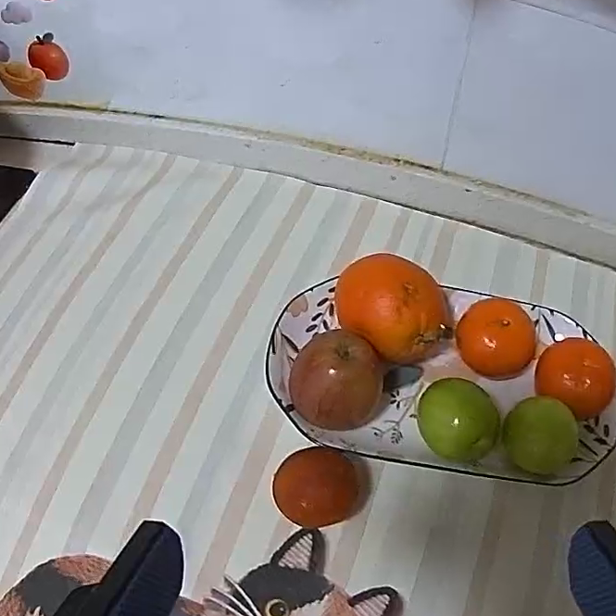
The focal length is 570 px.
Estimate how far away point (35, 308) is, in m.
0.444
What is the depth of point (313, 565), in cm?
36.2
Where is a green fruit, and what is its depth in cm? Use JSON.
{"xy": [458, 416], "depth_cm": 36.6}
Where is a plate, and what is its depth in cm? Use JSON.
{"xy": [392, 437], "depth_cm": 40.3}
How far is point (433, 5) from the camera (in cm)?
36.6
